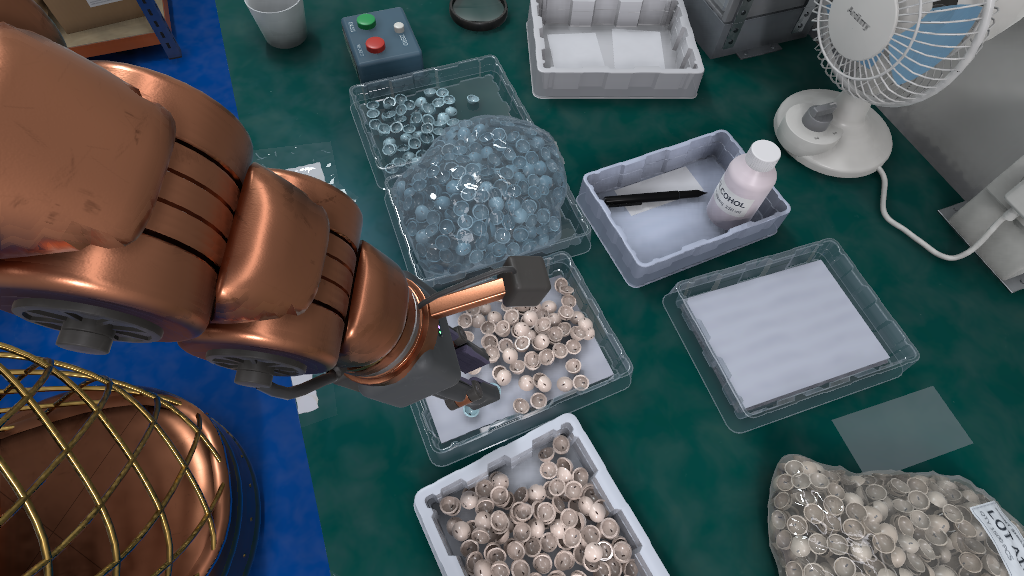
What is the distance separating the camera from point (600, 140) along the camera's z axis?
72.1 centimetres

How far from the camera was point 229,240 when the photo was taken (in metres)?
0.220

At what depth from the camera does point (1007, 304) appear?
627 millimetres

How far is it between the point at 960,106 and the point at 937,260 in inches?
8.44

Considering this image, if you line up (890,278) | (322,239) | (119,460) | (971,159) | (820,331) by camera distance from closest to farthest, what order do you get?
(322,239)
(820,331)
(890,278)
(971,159)
(119,460)

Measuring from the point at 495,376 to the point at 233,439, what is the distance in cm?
89.7

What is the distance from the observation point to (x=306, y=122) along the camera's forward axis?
2.342 feet

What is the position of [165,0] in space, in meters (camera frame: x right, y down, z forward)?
(-1.123, -0.932, 1.859)

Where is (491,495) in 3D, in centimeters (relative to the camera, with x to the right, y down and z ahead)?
(-1.8, 17.8, 49.1)

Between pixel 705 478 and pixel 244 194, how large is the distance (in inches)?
18.01

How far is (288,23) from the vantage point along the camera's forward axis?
29.28 inches

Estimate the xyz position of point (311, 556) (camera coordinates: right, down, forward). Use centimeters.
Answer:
(-40.1, 53.7, 114.7)

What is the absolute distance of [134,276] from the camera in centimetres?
18.3

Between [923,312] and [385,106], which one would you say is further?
[385,106]

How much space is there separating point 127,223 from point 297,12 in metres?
0.675

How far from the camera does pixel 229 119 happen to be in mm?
220

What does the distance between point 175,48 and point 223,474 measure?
1.451 m

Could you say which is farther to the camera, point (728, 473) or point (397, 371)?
point (728, 473)

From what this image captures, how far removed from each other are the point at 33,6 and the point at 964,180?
3.000 ft

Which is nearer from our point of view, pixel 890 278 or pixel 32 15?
pixel 32 15

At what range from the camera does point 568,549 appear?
0.476m

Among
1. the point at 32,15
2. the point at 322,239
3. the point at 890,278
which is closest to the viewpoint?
the point at 32,15

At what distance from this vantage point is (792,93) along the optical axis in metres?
0.779
